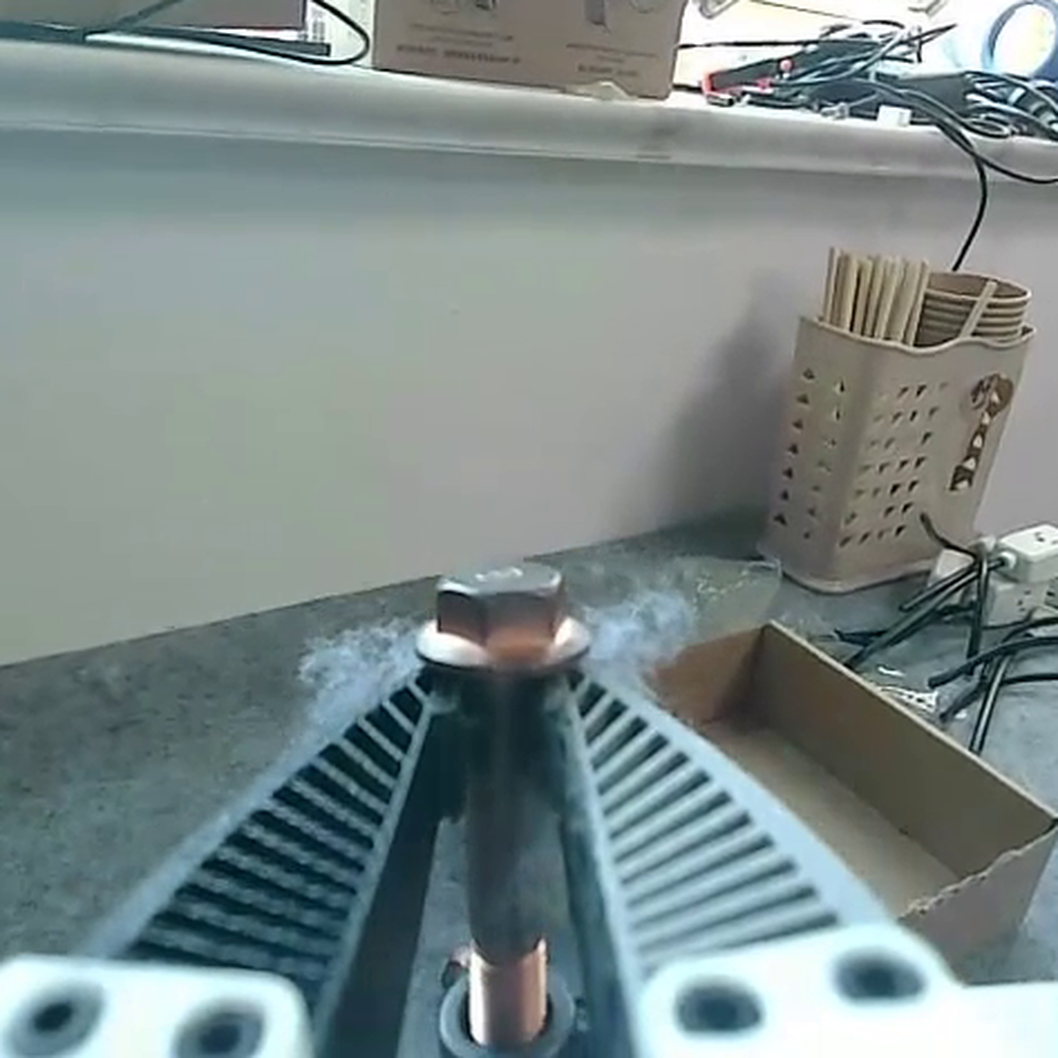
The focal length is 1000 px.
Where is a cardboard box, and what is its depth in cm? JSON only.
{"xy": [947, 839], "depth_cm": 40.6}
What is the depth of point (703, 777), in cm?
10.1
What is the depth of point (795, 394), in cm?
61.5
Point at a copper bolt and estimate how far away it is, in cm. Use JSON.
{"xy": [504, 992], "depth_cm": 12.9}
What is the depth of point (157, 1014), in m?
0.070
